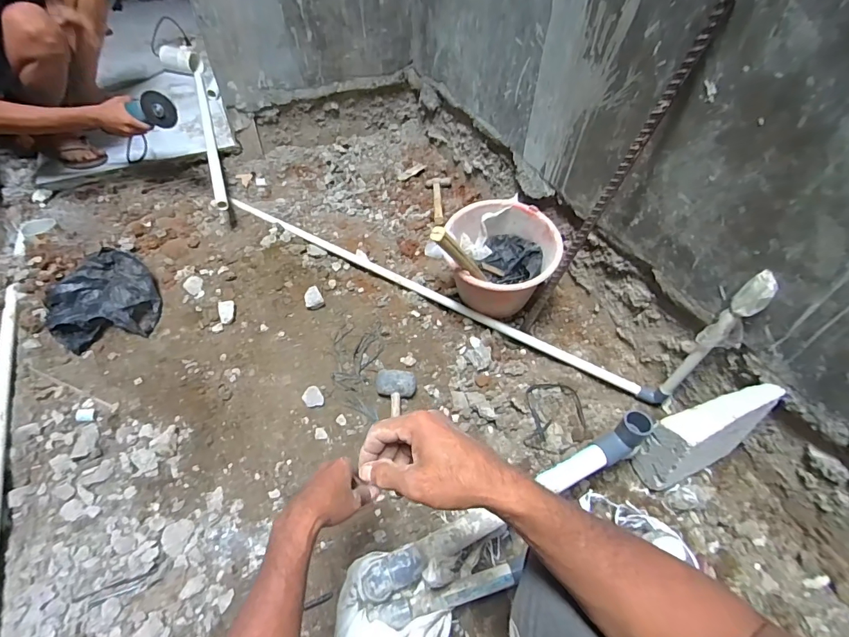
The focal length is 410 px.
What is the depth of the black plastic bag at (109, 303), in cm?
102.5
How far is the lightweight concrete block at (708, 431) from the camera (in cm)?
79.7
